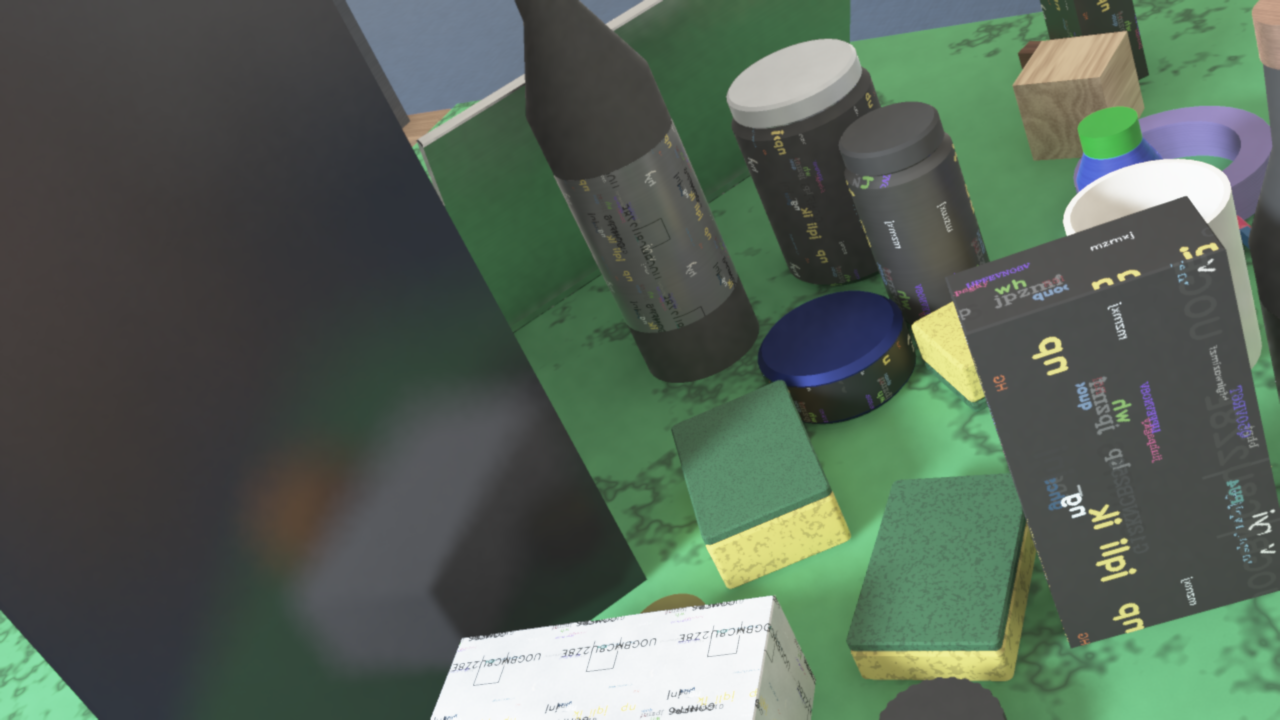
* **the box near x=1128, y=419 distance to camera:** 53 centimetres
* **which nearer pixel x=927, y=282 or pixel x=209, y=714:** Pixel x=209, y=714
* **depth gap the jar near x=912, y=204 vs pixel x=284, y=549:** 13 centimetres
